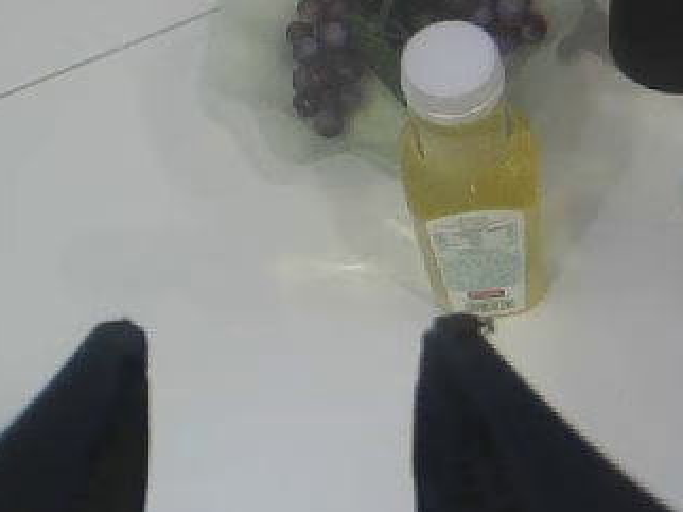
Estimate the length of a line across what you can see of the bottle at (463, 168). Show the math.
Real size ≈ 6.0 cm
Endpoints: (401, 171), (539, 166)
Size in pixels = √((539 - 401)² + (171 - 166)²) = 138 px
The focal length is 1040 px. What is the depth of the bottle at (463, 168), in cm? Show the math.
Distance from the camera = focal length × real size / size in pixels = 1040 × 6.0 / 138 = 45.2 cm
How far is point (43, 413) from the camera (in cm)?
9.5
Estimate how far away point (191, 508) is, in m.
0.549
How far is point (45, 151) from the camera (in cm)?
70.2
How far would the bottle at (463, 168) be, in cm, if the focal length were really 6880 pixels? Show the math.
Distance from the camera = focal length × real size / size in pixels = 6880 × 6.0 / 138 = 299.1 cm
